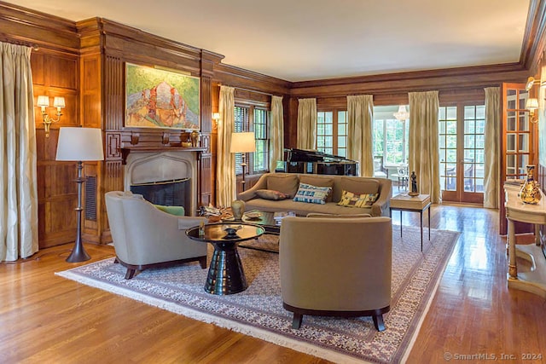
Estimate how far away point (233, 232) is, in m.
3.65
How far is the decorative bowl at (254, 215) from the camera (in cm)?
509.0
